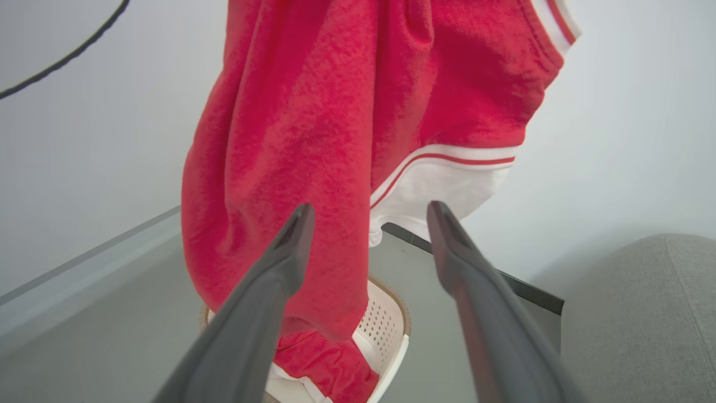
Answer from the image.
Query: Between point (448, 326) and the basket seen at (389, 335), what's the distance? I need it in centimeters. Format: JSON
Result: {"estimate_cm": 20.1}
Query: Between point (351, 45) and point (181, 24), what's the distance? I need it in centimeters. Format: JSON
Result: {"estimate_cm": 61.8}
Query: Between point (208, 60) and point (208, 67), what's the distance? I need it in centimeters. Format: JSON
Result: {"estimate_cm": 1.4}
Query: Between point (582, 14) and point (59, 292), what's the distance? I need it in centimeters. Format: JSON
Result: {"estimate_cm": 102.1}
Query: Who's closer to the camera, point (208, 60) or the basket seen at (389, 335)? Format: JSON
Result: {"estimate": "basket seen at (389, 335)"}
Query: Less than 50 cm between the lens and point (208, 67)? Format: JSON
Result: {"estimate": false}
